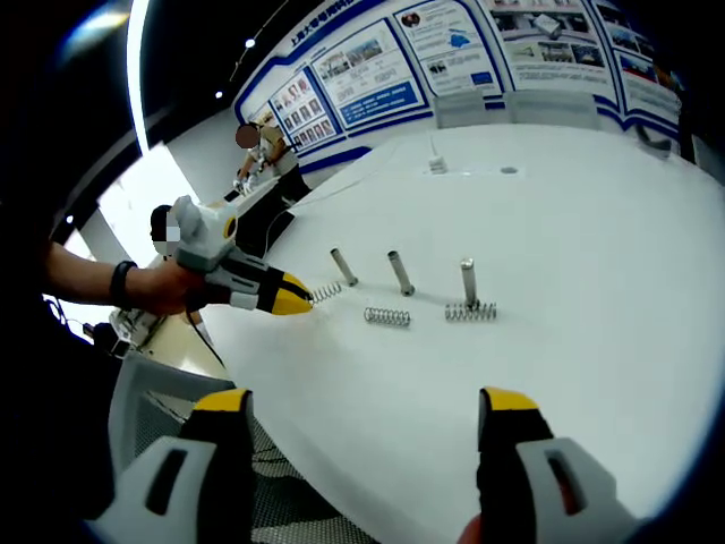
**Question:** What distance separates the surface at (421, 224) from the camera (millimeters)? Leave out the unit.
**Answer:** 374

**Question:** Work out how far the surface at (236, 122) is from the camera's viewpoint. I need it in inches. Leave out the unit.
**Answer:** 133

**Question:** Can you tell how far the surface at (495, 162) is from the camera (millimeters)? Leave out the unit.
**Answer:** 456

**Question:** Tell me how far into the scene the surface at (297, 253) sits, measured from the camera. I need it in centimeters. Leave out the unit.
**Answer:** 49

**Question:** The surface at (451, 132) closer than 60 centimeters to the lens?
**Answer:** No.

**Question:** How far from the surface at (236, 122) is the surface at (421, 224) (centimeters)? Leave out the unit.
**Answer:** 500

